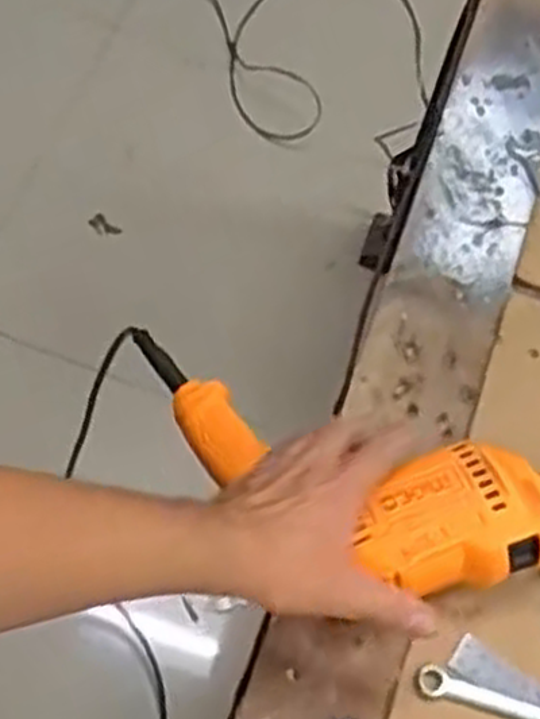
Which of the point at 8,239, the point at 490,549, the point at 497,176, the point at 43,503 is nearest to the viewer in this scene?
the point at 43,503

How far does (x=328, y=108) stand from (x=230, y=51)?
20.0cm

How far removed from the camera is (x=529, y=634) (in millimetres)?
655

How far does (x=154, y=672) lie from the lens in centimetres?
121.8

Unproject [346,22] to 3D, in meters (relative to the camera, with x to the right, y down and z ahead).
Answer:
(0.116, -0.517, 1.605)

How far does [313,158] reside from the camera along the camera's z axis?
1.524 metres

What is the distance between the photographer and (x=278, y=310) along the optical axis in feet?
4.837

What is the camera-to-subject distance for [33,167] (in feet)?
4.941

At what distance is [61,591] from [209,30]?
1.325m

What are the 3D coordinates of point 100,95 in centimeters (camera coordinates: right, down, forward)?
(-25.6, -40.0, 157.3)

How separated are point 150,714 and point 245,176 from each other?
758 millimetres

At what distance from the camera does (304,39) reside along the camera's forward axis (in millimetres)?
1600

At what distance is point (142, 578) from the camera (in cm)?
48.2

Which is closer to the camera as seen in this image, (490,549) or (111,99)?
(490,549)

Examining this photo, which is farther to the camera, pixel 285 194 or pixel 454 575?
pixel 285 194

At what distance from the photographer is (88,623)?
3.997 feet

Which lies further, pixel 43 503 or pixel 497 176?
pixel 497 176

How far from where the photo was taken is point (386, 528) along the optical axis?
24.12 inches

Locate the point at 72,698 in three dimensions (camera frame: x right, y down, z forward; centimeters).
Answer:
(-22.9, 39.2, 120.5)

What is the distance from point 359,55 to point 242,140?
22.2 centimetres

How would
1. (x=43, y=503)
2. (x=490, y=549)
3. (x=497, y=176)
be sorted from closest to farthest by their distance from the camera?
(x=43, y=503)
(x=490, y=549)
(x=497, y=176)

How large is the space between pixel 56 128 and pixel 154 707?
0.837 metres

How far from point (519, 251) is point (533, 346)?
0.278ft
